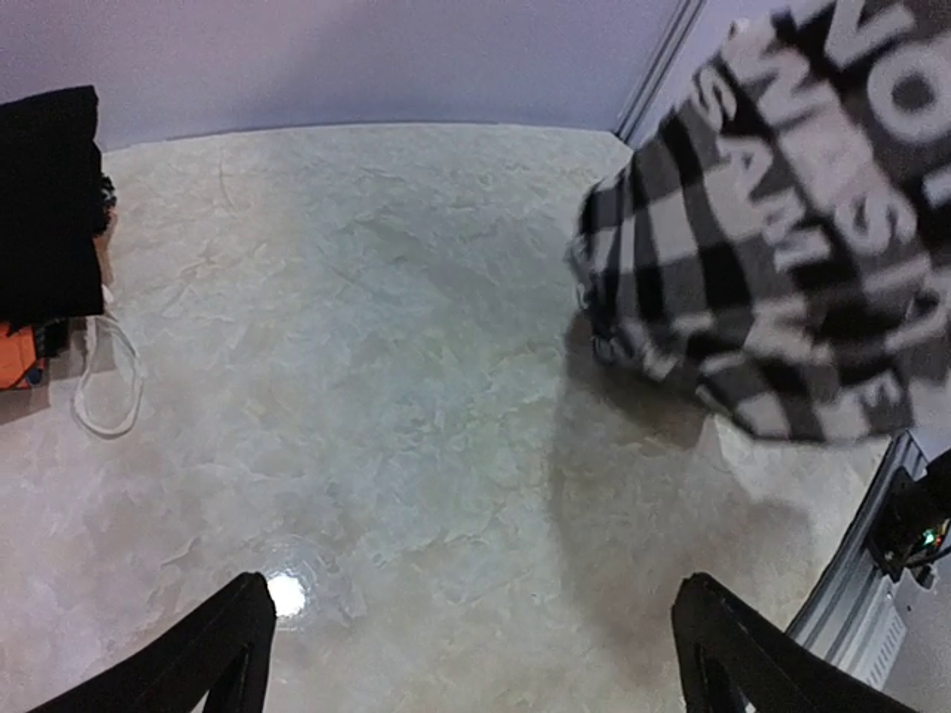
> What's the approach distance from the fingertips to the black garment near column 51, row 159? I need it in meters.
0.232 meters in the pointing direction.
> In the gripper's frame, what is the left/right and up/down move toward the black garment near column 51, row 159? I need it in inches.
Move the gripper 12.1 inches left and 4.0 inches up.
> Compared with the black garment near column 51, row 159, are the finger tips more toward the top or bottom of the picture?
The finger tips are closer to the bottom edge than the black garment near column 51, row 159.
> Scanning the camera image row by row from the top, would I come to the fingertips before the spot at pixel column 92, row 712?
Yes.
